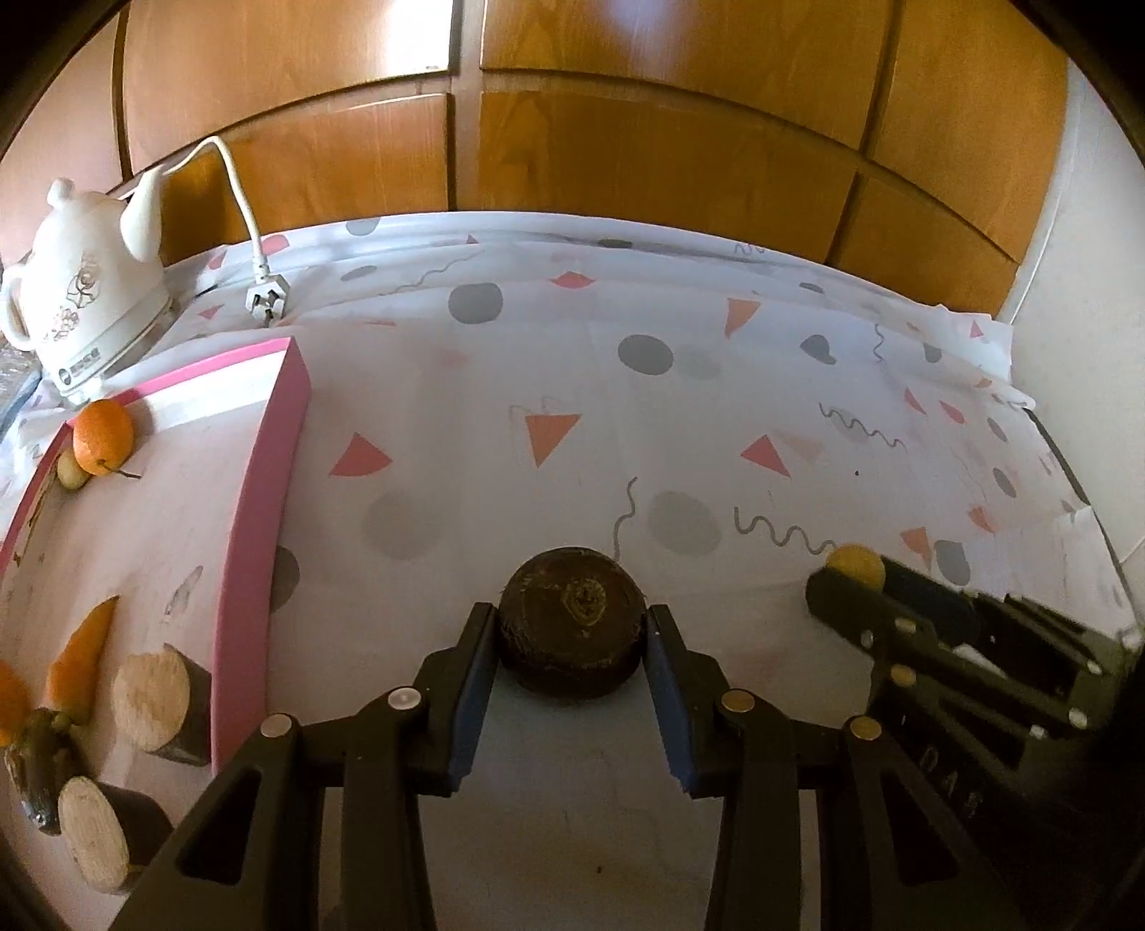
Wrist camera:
The pink tray — depth? -> 12.1 centimetres.
Any idea how wide the dark round fruit is? -> 3.7 centimetres.
What is the depth value of the dark round fruit? -> 10.7 centimetres.
How distant is the dark round fruit at pixel (571, 621) from the pink tray at pixel (262, 459)? -> 11.3 centimetres.
